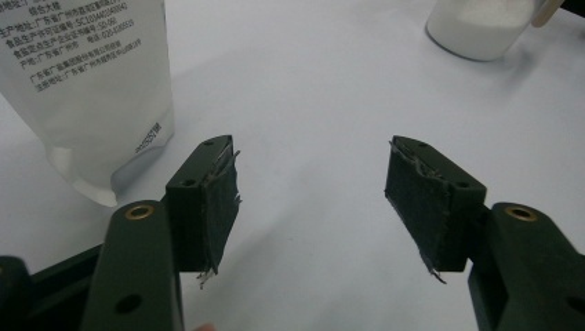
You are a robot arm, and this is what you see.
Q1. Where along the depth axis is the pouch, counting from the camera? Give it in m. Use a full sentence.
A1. The pouch sits 0.108m from the camera.

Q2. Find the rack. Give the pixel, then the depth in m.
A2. There isn't a rack in this view.

